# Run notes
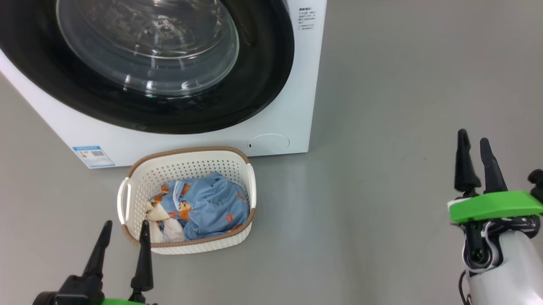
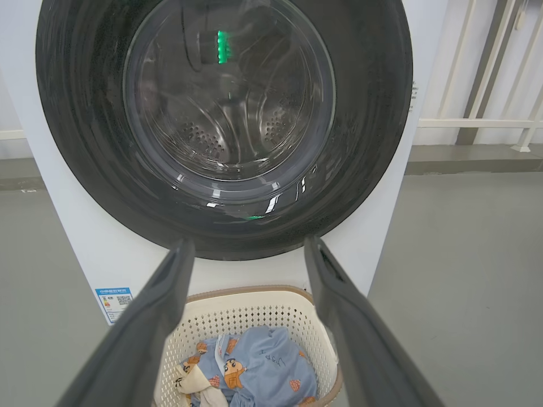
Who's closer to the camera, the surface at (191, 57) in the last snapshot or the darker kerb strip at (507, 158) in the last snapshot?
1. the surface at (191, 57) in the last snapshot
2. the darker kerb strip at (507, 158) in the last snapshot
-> 1
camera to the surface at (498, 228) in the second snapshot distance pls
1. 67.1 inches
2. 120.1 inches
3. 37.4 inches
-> 3
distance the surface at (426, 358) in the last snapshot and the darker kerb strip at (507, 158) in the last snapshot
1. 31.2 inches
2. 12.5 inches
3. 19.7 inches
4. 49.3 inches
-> 4
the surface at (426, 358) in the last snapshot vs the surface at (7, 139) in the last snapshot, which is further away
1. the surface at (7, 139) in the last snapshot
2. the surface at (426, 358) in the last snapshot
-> 1
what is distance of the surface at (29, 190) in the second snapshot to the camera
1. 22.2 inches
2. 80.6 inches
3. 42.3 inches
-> 3
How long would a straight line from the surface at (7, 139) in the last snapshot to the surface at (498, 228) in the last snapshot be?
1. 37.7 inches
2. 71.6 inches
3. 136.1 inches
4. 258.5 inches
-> 2
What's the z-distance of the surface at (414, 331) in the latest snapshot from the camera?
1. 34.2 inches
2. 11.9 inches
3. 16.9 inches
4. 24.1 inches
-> 4
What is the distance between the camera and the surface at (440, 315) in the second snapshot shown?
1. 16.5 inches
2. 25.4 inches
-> 2
